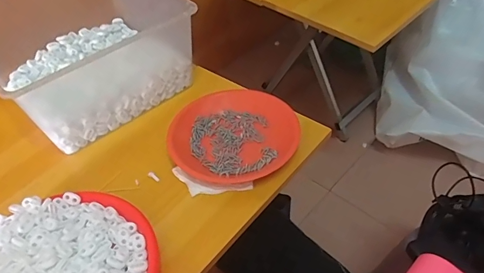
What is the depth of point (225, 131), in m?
0.57
